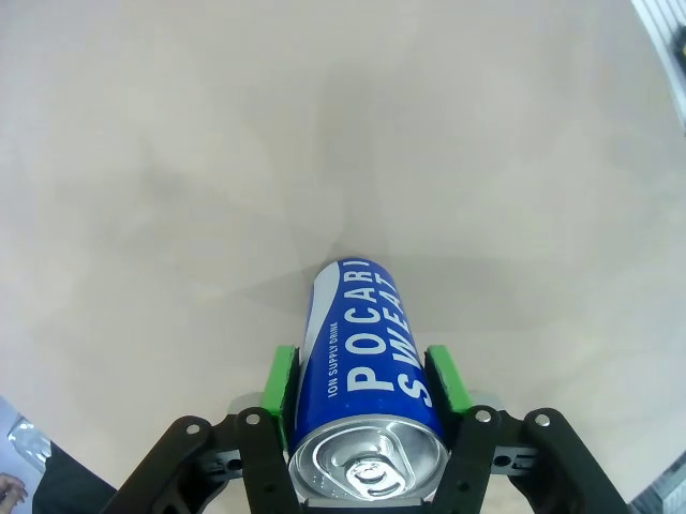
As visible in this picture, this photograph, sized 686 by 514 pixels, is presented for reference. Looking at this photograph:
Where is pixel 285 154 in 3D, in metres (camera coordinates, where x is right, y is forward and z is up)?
(-0.030, 0.200, 0.058)

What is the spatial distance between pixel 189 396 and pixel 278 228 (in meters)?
0.139

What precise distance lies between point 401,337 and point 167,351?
0.555ft

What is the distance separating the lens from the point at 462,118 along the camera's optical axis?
0.201 m

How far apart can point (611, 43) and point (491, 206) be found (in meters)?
0.153

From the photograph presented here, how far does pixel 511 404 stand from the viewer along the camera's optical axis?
0.932 feet

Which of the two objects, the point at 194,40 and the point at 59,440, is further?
the point at 59,440

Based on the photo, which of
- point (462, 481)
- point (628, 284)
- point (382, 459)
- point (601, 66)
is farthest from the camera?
point (628, 284)

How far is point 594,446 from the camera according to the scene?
33.2 centimetres

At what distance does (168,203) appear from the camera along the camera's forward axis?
20.2 cm

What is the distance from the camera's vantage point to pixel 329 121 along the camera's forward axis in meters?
0.196

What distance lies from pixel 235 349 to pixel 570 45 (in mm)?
292

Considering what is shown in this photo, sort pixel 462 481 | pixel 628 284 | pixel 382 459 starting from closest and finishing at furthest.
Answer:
pixel 462 481
pixel 382 459
pixel 628 284

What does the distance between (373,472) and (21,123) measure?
0.867 feet

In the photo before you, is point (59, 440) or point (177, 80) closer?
point (177, 80)

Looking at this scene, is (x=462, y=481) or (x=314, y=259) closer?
(x=462, y=481)

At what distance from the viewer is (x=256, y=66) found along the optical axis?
182mm

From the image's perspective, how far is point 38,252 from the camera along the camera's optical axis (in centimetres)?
20.1

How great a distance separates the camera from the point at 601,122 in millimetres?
208

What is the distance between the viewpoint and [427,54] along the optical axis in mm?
187

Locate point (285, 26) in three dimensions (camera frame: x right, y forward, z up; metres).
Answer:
(-0.029, 0.175, 0.124)

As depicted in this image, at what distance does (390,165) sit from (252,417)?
15.3cm

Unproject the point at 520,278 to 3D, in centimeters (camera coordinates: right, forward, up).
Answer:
(11.9, 24.2, -1.0)
